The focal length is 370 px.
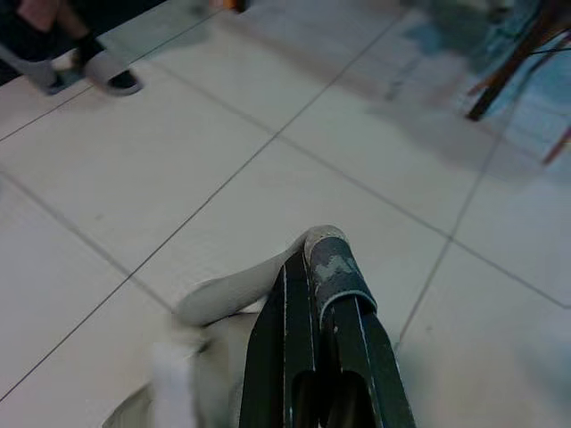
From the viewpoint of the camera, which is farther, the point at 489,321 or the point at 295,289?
the point at 489,321

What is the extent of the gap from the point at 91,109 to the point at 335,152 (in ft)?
2.384

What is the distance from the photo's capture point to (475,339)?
837 mm

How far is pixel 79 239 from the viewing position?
0.874 meters

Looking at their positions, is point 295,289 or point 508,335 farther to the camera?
point 508,335

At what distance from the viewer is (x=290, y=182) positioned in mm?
996

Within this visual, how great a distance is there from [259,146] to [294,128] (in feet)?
0.426

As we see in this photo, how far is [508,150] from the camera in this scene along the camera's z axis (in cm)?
114.5

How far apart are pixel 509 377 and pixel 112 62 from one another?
1318 mm

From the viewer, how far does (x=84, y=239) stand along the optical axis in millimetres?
875

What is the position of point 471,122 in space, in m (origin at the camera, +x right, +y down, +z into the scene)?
(0.596, -0.300, 1.197)

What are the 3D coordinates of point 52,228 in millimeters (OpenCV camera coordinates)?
(-568, 34, 882)

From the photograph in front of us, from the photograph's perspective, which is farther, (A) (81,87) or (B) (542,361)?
(A) (81,87)

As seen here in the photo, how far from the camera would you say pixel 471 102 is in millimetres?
1251

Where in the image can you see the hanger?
(236,284)

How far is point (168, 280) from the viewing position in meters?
0.840

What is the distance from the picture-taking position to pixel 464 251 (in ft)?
3.084

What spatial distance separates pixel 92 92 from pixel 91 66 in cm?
7.5
